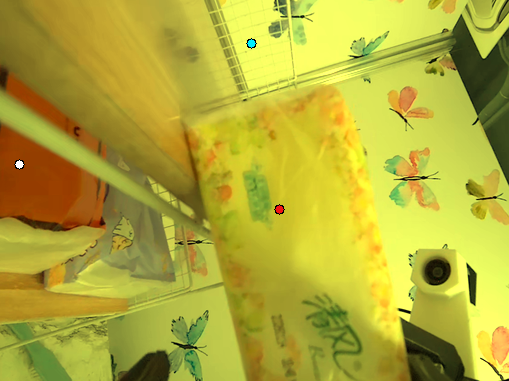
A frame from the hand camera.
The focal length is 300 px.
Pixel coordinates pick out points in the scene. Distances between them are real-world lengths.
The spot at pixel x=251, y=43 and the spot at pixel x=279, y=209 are six hundred thirteen millimetres apart.
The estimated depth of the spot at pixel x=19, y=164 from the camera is one hundred sixty-two millimetres.
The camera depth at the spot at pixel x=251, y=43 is six hundred twenty-six millimetres.
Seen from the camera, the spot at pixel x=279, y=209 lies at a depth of eighty-two millimetres.
